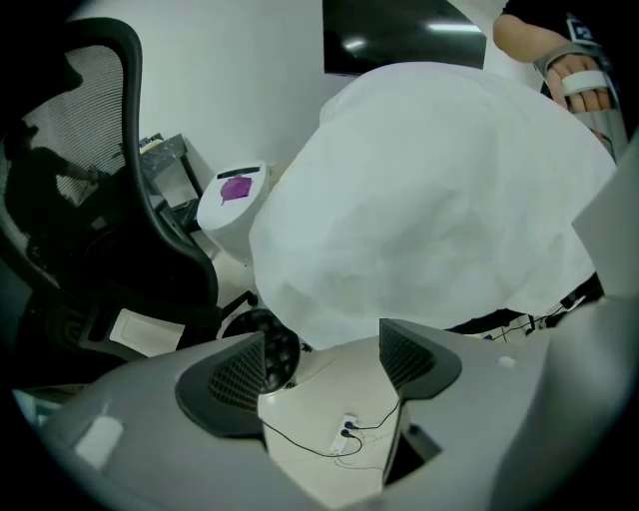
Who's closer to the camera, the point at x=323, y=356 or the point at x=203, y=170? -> the point at x=323, y=356
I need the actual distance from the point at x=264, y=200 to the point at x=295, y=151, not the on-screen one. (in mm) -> 526 millimetres
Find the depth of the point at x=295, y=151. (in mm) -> 1008 millimetres
